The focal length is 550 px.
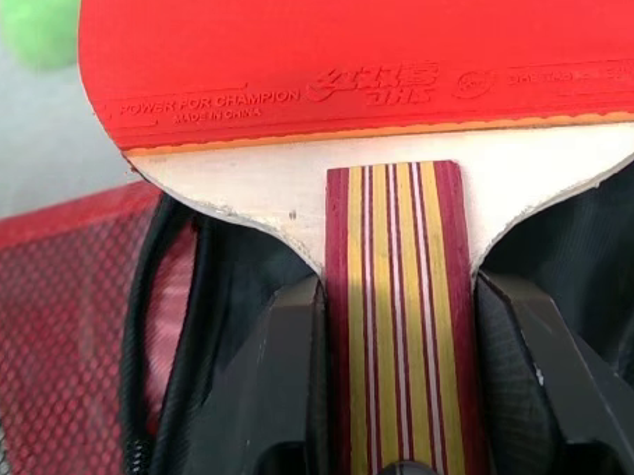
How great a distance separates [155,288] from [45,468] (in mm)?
51

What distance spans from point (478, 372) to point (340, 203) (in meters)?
0.036

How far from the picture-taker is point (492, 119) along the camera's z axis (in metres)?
0.102

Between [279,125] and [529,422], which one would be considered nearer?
[529,422]

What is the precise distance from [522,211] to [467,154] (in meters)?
0.014

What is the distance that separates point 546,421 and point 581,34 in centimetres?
8.0

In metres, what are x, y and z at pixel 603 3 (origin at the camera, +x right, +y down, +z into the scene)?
(0.057, -0.047, 0.107)

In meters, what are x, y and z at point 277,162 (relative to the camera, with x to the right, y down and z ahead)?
(-0.007, -0.014, 0.106)

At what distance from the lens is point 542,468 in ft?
0.199

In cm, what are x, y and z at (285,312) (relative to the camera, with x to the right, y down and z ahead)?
(-0.4, 1.1, 7.9)

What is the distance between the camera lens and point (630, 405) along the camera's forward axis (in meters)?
0.061

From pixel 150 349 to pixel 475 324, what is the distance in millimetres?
87

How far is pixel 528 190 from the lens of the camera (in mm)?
95

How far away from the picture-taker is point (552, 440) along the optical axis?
0.059 m

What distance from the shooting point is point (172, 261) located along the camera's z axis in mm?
148

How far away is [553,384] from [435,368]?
0.020 meters

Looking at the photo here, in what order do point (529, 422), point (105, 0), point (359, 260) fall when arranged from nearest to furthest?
point (529, 422), point (359, 260), point (105, 0)

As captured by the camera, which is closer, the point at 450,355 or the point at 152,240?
the point at 450,355

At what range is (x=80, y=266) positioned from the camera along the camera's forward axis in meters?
0.158

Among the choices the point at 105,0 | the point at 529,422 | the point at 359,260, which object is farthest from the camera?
the point at 105,0

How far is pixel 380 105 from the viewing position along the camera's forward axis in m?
0.109

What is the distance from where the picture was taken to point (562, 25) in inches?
4.22

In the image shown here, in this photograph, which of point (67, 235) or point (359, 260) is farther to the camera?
point (67, 235)
